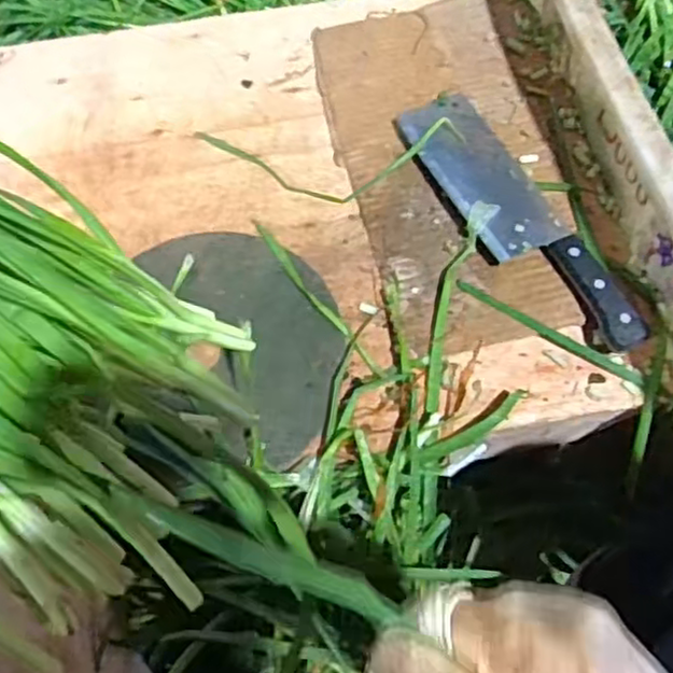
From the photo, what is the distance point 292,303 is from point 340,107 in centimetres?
19.8

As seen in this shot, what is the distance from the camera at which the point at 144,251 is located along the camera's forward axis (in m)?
0.601

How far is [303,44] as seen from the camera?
67.7 cm

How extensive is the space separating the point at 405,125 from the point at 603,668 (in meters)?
0.473

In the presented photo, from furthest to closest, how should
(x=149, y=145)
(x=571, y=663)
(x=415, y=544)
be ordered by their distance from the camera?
(x=149, y=145) → (x=415, y=544) → (x=571, y=663)

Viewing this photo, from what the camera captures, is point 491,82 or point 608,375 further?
point 491,82

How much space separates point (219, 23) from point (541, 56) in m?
0.309

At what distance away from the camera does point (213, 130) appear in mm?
645

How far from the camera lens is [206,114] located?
0.652 meters

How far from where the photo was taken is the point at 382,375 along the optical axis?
54.2cm

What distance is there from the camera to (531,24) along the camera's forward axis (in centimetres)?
66.1

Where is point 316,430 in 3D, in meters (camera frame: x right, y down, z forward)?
(-0.014, 0.066, 0.541)

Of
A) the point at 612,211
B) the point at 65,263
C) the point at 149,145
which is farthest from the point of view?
the point at 149,145

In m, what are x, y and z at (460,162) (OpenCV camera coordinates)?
(0.103, -0.145, 0.596)

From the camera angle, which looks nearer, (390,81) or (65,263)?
(65,263)

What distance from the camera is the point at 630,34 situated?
623mm

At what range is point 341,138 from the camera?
0.634m

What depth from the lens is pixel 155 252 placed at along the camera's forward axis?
59.9 centimetres

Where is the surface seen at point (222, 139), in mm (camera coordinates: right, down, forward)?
(-100, -174, 639)

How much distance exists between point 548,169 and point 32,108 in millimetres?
463

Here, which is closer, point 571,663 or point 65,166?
point 571,663

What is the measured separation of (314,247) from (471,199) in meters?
0.132

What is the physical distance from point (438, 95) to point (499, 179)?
0.110 m
